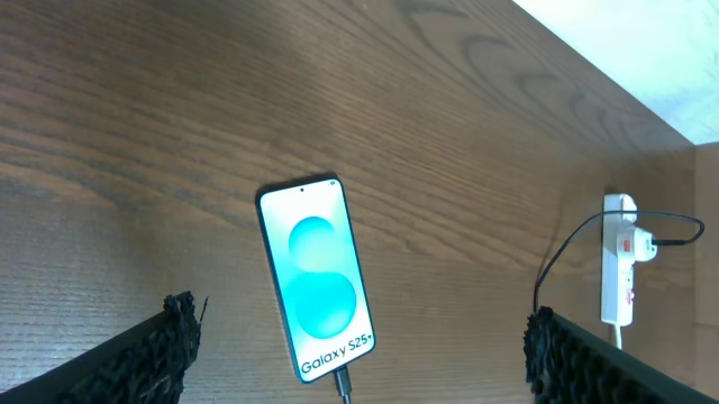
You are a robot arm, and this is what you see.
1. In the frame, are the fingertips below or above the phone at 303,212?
below
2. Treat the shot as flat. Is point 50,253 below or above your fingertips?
above
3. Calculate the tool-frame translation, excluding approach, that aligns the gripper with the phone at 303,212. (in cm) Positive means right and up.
[-4.7, -6.4]
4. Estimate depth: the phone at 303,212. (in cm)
29.3
